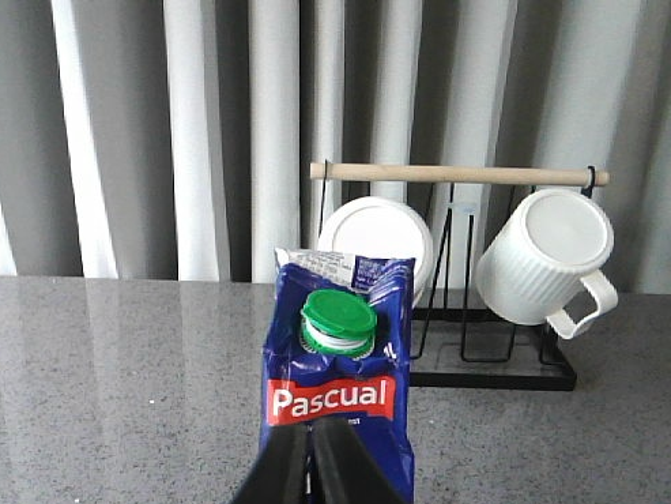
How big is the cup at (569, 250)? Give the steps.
Real span ≈ 11.6 cm
Edge pixels: (517, 323), (600, 209)
Apparent span = √((600 − 517)² + (323 − 209)²) = 141 px
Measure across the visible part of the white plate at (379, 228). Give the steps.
Real span ≈ 8.3 cm
Edge pixels: (336, 211), (431, 266)
Apparent span = √((431 − 336)² + (266 − 211)²) = 110 px
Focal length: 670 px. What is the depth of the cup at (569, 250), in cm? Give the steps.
Depth = focal length × real span ÷ apparent span = 670 × 11.6 ÷ 141 = 55.1 cm
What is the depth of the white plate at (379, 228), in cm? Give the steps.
Depth = focal length × real span ÷ apparent span = 670 × 8.3 ÷ 110 = 50.6 cm
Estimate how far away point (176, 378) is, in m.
0.578
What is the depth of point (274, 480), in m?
0.091
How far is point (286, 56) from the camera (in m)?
0.659
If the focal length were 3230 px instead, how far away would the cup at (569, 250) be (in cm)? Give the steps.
Depth = focal length × real span ÷ apparent span = 3230 × 11.6 ÷ 141 = 265.7 cm
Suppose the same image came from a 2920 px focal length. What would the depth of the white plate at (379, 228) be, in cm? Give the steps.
Depth = focal length × real span ÷ apparent span = 2920 × 8.3 ÷ 110 = 220.3 cm
